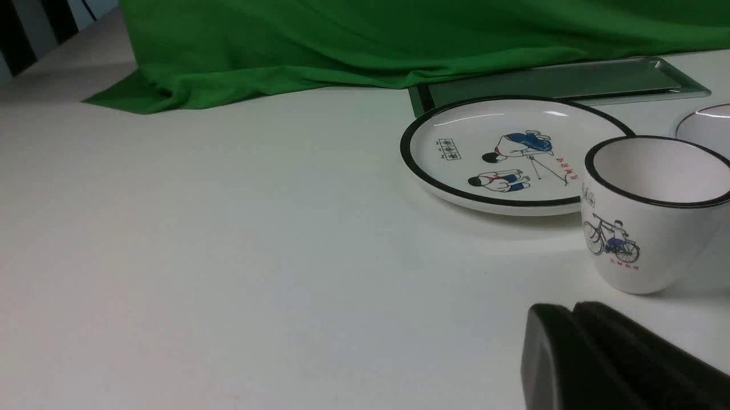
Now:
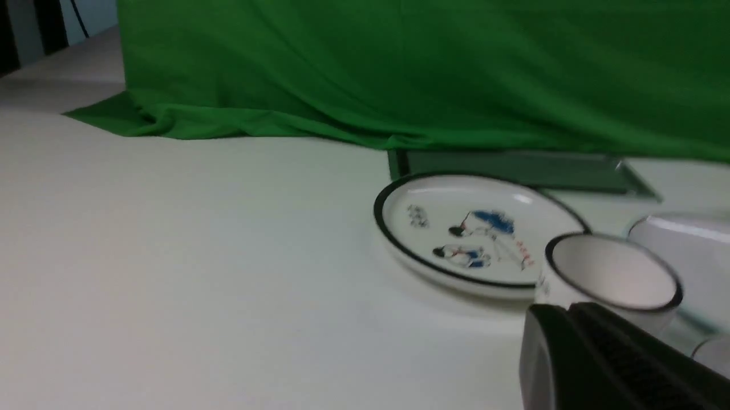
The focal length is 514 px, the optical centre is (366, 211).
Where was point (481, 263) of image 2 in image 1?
[521, 185]
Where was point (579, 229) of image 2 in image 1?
[622, 134]
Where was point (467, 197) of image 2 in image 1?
[498, 122]
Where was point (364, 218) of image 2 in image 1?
[393, 160]
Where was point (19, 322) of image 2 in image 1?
[72, 303]
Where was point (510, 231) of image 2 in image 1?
[548, 148]
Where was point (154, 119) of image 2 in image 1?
[170, 93]
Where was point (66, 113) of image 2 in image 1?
[85, 100]
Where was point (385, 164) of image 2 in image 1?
[408, 102]
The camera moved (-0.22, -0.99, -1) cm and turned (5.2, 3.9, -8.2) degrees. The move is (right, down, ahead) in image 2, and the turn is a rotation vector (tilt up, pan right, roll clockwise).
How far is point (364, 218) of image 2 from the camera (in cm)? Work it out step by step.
Match in image 1: (393, 160)
Lens distortion: small
With the camera's turn undone = (393, 160) rotated by (-5.2, -3.9, 8.2) degrees = (362, 209)
Disparity in y = 209 - 218 = -9 px, too small to triangulate
Depth by eye ≈ 47.9 cm
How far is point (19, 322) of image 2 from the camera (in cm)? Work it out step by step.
Match in image 1: (72, 303)
Lens distortion: small
With the camera's turn undone = (72, 303) rotated by (-5.2, -3.9, 8.2) degrees = (4, 309)
Disparity in x = 4 - 19 = -15 px
Pixels from centre = 4 - 366 = -362 px
Depth = (focal length · move right - pixels from centre · move ahead) / disparity = (514 · (-0.22) - (-362) · (-1)) / (-15) = (-113.08 - 362) / (-15) = -475.08 / (-15) = 31.7 cm
